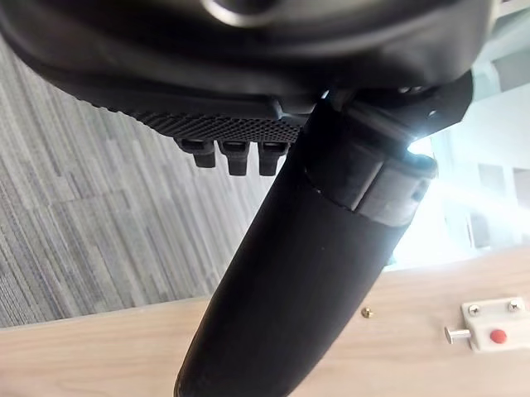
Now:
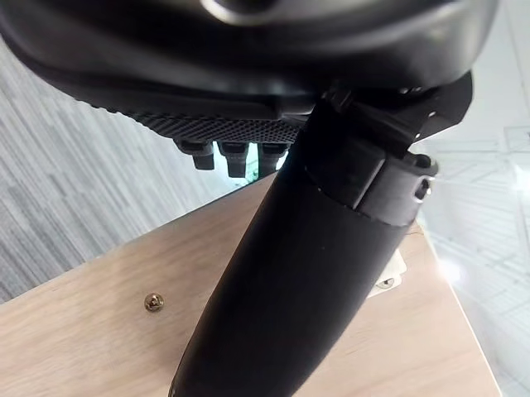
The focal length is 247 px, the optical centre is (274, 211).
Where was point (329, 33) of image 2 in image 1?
on the gripper
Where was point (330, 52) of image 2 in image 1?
on the gripper
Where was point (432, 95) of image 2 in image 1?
on the gripper
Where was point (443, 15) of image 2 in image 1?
on the gripper
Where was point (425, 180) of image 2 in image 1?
on the gripper
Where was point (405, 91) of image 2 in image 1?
on the gripper
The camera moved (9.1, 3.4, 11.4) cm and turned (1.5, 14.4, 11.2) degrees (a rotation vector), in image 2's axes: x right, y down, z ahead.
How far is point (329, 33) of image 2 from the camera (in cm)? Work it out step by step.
Same point in image 1: it moves with the camera, so can't triangulate
Estimated depth: about 3.5 cm
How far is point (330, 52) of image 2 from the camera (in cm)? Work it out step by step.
Same point in image 1: it moves with the camera, so can't triangulate
Estimated depth: about 3.8 cm
